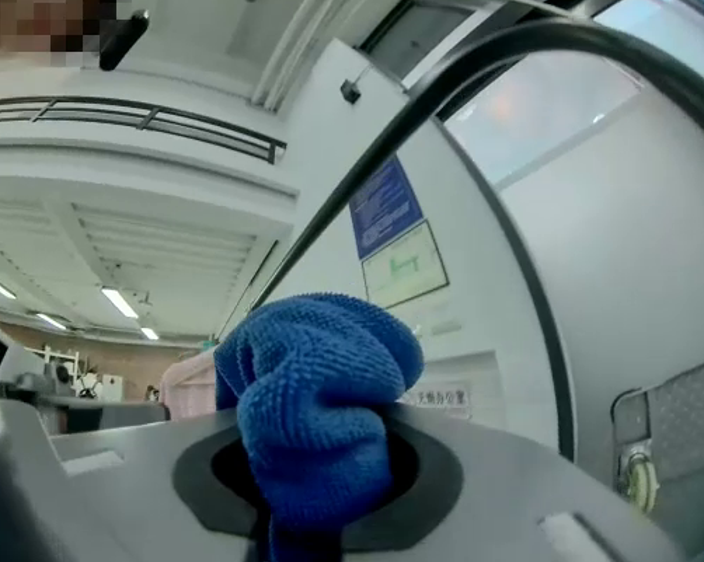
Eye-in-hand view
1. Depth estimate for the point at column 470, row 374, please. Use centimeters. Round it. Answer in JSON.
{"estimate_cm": 47}
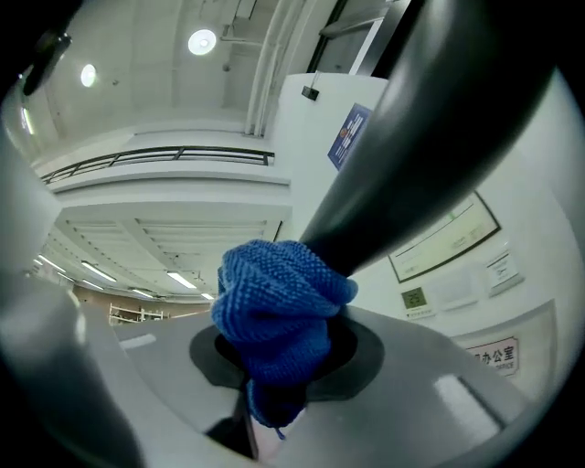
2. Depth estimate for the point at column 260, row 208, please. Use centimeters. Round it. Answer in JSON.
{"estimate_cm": 120}
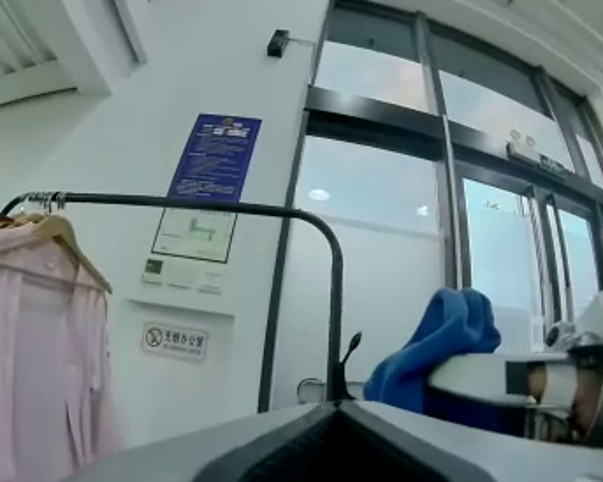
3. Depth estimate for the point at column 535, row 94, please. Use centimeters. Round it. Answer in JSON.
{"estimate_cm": 218}
